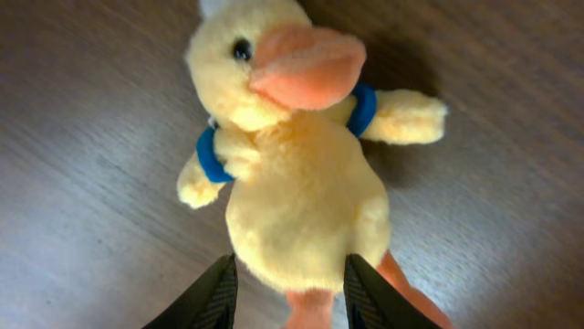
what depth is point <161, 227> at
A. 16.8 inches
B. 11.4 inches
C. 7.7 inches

C. 7.7 inches

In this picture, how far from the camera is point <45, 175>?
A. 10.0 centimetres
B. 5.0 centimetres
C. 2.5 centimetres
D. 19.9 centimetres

D. 19.9 centimetres

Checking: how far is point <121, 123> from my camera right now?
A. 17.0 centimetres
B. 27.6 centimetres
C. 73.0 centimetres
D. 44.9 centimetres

A. 17.0 centimetres

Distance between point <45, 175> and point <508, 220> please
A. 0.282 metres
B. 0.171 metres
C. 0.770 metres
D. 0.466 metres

A. 0.282 metres

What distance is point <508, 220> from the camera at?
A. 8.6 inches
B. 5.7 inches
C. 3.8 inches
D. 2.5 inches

B. 5.7 inches

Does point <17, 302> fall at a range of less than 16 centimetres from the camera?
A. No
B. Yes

A. No

